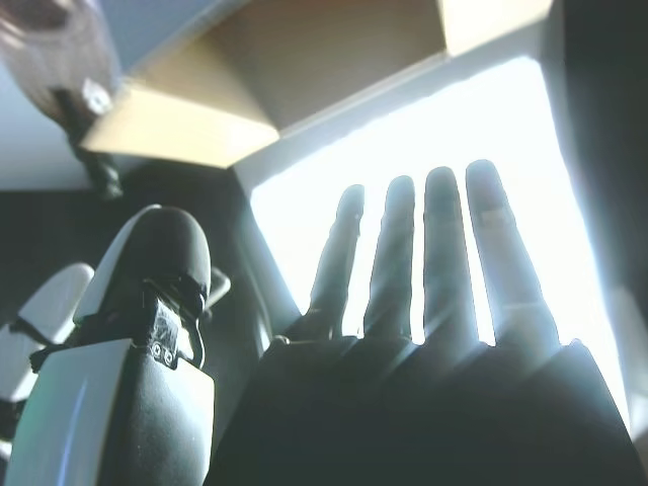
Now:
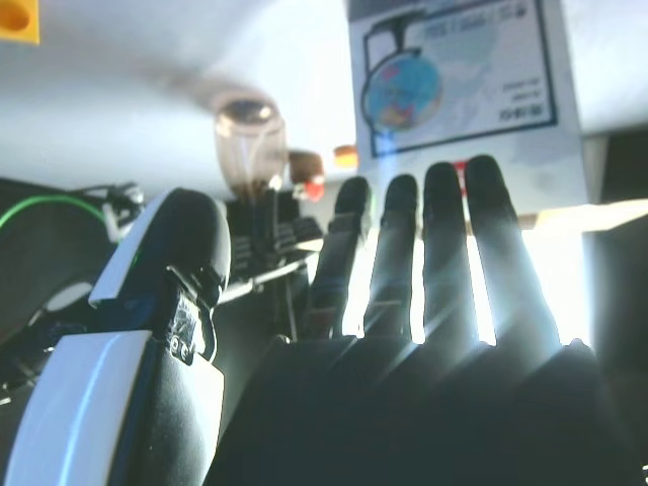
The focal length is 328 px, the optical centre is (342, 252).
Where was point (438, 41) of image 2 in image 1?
out of view
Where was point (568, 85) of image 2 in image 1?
out of view
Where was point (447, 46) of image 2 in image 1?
out of view
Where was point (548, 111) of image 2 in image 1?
out of view
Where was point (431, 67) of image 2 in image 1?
out of view
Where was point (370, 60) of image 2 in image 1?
out of view
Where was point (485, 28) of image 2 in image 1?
out of view
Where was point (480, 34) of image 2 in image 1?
out of view
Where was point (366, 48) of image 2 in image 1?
out of view
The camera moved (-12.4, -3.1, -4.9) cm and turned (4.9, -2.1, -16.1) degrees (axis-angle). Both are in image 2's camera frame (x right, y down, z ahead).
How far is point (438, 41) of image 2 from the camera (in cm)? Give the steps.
In image 1: out of view, so can't triangulate
Estimated depth ≈ 21.5 cm
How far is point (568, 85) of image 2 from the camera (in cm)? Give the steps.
In image 1: out of view, so can't triangulate
Estimated depth ≈ 18.8 cm
